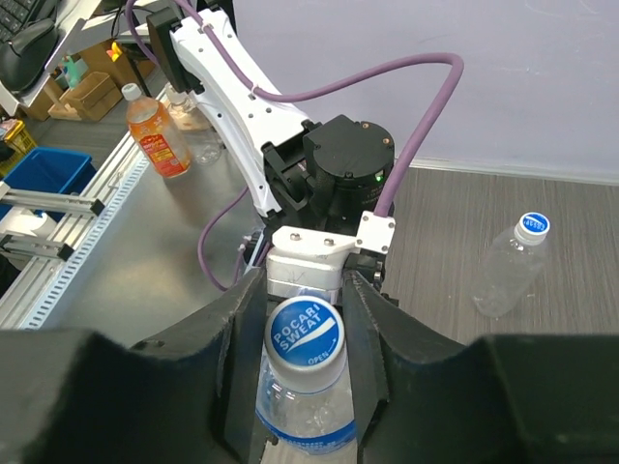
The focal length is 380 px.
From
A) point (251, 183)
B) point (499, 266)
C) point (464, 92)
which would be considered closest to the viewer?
point (499, 266)

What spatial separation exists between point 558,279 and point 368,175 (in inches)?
19.33

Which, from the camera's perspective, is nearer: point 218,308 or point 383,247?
point 218,308

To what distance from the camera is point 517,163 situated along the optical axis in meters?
0.755

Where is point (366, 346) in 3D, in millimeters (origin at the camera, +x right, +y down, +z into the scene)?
(13, 27, 90)

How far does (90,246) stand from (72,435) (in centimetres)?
84.4

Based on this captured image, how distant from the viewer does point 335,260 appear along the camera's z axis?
0.199 m

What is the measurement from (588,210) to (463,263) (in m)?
0.240

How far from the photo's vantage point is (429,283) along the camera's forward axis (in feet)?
1.996

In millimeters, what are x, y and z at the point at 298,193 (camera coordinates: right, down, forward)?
(-11, -34, 342)

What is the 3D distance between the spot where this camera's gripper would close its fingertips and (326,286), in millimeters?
54

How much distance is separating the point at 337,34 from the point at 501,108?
322mm

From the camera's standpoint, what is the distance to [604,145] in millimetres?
676

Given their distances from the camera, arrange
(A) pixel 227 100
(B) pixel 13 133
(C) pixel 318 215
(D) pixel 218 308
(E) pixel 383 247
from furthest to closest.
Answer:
(B) pixel 13 133 > (A) pixel 227 100 > (C) pixel 318 215 > (E) pixel 383 247 > (D) pixel 218 308

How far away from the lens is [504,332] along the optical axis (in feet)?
1.829

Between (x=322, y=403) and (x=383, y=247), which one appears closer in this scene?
(x=322, y=403)

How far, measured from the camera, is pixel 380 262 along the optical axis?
0.205m

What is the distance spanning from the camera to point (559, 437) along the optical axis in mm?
29

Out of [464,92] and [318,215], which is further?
[464,92]

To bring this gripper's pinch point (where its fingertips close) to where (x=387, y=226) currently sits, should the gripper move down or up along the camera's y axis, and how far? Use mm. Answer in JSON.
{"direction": "up", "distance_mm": 20}

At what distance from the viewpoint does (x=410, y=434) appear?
61 mm

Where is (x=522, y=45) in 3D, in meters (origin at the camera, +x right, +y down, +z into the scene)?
(0.329, -0.288, 0.582)

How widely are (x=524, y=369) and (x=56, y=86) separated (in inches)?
123.71

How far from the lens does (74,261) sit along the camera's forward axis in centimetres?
74.6

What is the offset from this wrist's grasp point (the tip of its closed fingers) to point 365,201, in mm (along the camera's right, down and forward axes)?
(41, -39, 116)

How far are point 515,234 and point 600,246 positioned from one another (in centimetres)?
29.3

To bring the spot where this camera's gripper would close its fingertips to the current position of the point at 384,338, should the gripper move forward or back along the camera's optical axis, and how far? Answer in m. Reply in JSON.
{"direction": "back", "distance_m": 0.070}
